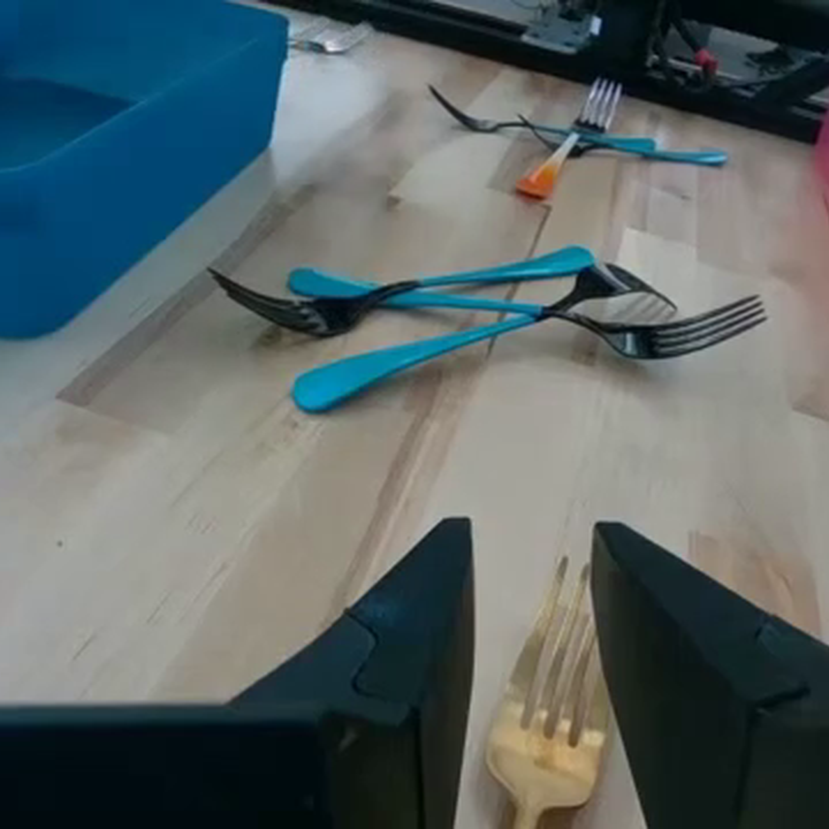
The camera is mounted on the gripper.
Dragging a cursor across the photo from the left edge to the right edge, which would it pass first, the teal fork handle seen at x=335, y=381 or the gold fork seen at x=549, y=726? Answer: the teal fork handle
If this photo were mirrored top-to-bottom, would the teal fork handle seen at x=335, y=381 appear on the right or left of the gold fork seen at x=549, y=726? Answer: left
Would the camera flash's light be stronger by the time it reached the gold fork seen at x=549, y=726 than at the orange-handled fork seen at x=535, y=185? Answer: yes
